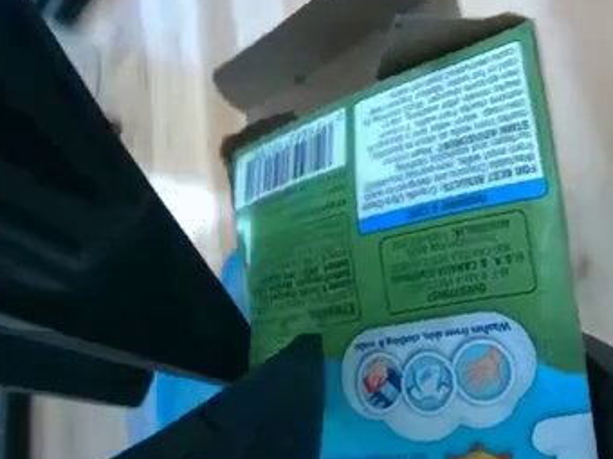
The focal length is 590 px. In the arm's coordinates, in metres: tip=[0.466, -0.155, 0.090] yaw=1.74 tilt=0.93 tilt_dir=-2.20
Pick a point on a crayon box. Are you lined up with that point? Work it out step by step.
Crayon box: at (424, 308)
Spot straight below the gripper: (439, 362)
Error right in the image ≈ 0.010 m (measured parallel to the ground, though from here the point appears left of the landing spot)
Error up in the image ≈ 0.007 m
Image right, in the arm's axes = (cos(yaw), sin(yaw)) = (cos(1.74), sin(1.74)) = (-0.168, 0.986)
Image up, in the arm's axes = (-sin(yaw), cos(yaw)) = (-0.986, -0.168)
Move = error right * image right + error up * image up = 0.010 * (-0.168, 0.986) + 0.007 * (-0.986, -0.168) = (-0.009, 0.009) m
Goal = tip + move = (0.466, -0.155) + (-0.009, 0.009) = (0.457, -0.146) m
Distance to move = sqrt((-0.009)^2 + 0.009^2) = 0.013 m
Lined up (within 0.02 m)? 0.013 < 0.02, so yes
